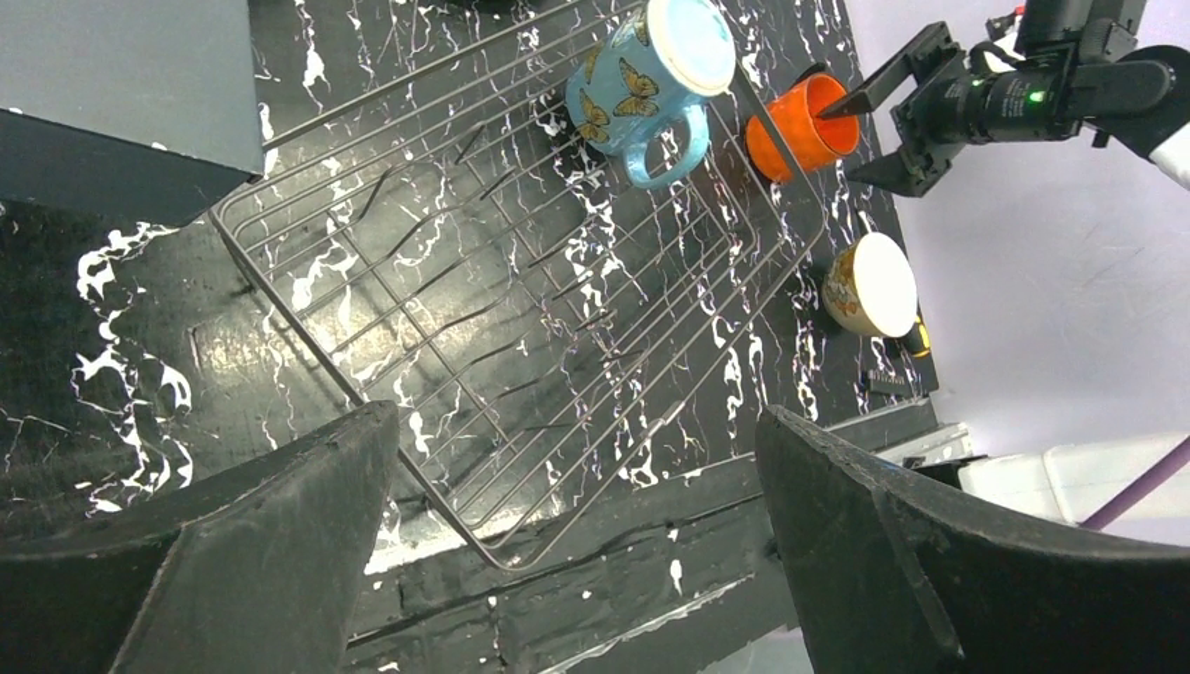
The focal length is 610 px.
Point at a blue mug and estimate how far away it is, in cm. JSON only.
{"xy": [646, 77], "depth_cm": 42.8}
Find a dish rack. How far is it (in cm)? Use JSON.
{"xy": [501, 291], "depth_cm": 46.8}
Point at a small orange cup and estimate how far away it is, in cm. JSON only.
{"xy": [824, 139], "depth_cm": 62.1}
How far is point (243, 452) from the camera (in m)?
0.356
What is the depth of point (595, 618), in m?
0.464
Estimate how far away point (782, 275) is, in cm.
64.6
